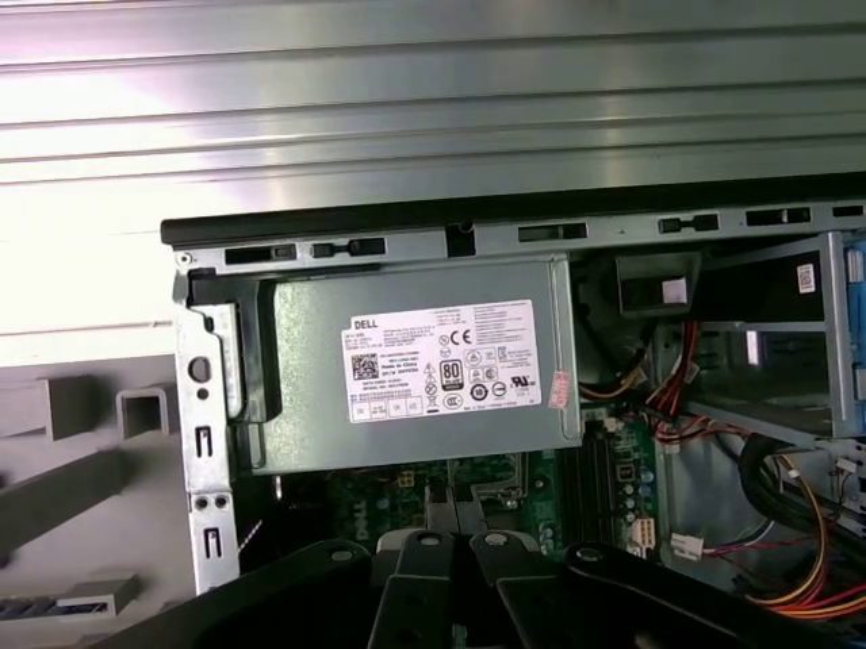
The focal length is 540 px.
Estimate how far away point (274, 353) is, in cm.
21.0
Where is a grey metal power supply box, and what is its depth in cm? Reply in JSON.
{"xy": [305, 407], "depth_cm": 21.3}
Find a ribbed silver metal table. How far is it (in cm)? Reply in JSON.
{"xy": [407, 95], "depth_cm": 36.9}
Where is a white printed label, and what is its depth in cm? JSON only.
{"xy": [440, 367], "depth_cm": 21.6}
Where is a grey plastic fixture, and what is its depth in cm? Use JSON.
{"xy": [81, 448], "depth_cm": 35.8}
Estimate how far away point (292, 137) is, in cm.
36.7
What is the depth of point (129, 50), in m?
0.36
